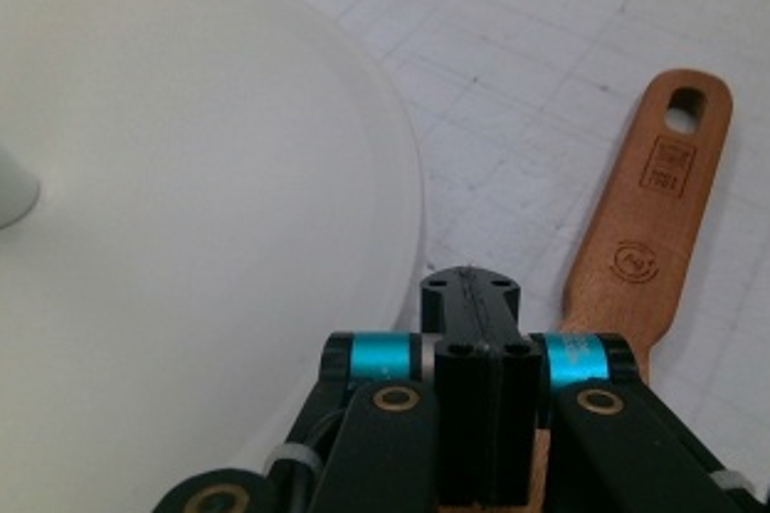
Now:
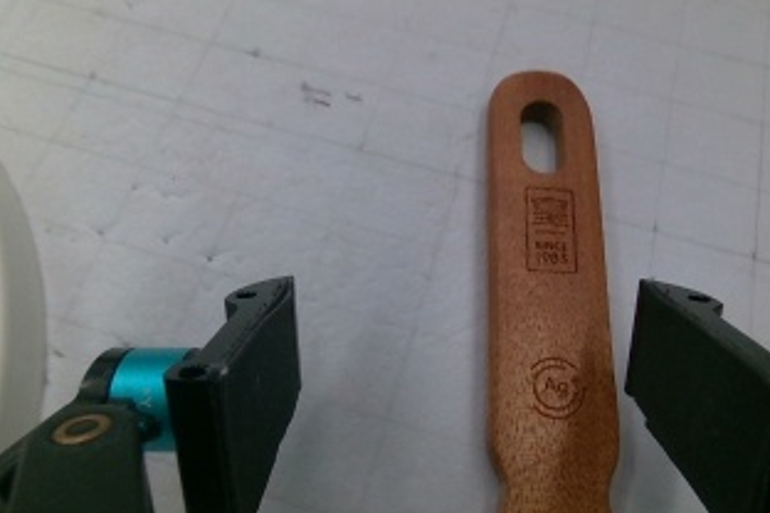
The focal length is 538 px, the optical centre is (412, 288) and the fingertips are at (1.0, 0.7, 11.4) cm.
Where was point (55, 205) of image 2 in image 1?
[439, 162]
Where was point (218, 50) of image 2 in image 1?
[574, 80]
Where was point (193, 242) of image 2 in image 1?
[545, 213]
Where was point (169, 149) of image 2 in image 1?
[530, 141]
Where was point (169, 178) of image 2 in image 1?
[529, 162]
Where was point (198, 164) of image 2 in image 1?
[553, 157]
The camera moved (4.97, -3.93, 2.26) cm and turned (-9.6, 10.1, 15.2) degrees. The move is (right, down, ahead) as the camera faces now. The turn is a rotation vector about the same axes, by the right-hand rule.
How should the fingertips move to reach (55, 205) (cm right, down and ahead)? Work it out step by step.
Match in image 1: (439, 162)
Lens distortion: small
Without the rotation = (439, 162) rotated by (9.6, -10.1, -15.2) degrees = (294, 71)
Parallax in x = 294 - 55 = 239 px
Pixels from centre = 294 - 412 = -118 px
Depth = (focal length * move right - pixels from centre * move ahead) / parallax = (538 * 4.97 - (-118) * 2.26) / 239 = (2673.86 - (-266.68)) / 239 = 2940.54 / 239 = 12.3 cm
Right of the camera = (x - centre x) * depth / focal length = (55 - 412) * 12.3 / 538 = -8.2 cm
Down from the camera = (y - centre y) * depth / focal length = (205 - 288) * 12.3 / 538 = -1.9 cm
From the fingertips = (right, down, depth) - fingertips = (-8.2, -1.9, 12.3) - (1.0, 0.7, 11.4) = (-9.2, -2.6, 0.9) cm
Between the fingers? no
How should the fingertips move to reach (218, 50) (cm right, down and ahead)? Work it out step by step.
Match in image 1: (574, 80)
Lens distortion: small
Without the rotation = (574, 80) rotated by (9.6, -10.1, -15.2) degrees = (410, -49)
Parallax in x = 410 - 218 = 192 px
Pixels from centre = 410 - 412 = -2 px
Depth = (focal length * move right - pixels from centre * move ahead) / parallax = (538 * 4.97 - (-2) * 2.26) / 192 = (2673.86 - (-4.52)) / 192 = 2678.38 / 192 = 13.9 cm
Right of the camera = (x - centre x) * depth / focal length = (218 - 412) * 13.9 / 538 = -5.0 cm
Down from the camera = (y - centre y) * depth / focal length = (50 - 288) * 13.9 / 538 = -6.1 cm
From the fingertips = (right, down, depth) - fingertips = (-5.0, -6.1, 13.9) - (1.0, 0.7, 11.4) = (-6.0, -6.8, 2.5) cm
Between the fingers? no
